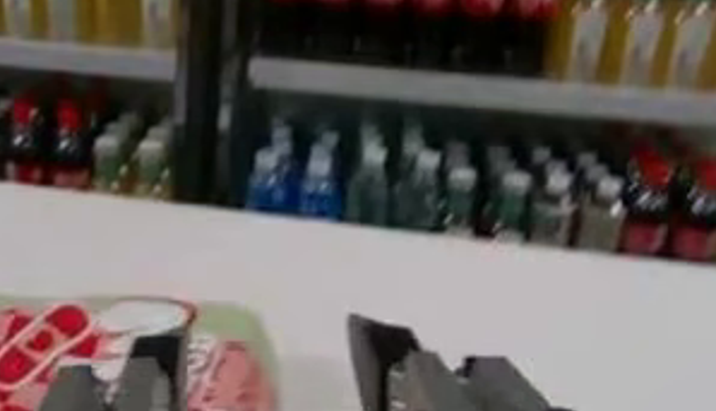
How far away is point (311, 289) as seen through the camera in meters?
0.391

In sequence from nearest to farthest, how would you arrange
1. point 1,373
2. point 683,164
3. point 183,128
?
point 1,373 < point 183,128 < point 683,164

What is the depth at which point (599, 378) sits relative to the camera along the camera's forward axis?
13.87 inches

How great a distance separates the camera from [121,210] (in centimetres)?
44.6

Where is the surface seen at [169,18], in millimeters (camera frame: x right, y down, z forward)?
(-278, -275, 1136)

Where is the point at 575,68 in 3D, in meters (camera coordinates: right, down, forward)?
(0.304, -0.196, 1.174)

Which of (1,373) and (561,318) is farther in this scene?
(561,318)

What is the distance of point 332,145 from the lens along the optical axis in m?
1.295

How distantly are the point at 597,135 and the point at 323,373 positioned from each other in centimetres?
116.4

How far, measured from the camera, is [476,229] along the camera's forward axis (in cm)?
126.4

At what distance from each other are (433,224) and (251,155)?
11.84 inches

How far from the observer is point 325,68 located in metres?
1.136

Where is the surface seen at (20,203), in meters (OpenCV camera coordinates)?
(-0.195, -0.001, 0.440)

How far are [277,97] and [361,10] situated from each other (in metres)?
0.285

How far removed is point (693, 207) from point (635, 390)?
0.956 m

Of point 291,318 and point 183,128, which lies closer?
point 291,318

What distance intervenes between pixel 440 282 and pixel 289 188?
2.719 feet

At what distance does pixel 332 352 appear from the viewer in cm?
34.5

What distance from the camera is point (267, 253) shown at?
421 millimetres

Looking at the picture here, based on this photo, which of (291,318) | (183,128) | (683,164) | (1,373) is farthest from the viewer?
(683,164)

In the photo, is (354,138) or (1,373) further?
(354,138)

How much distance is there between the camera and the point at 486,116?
1.418m

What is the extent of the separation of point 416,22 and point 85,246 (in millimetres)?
841
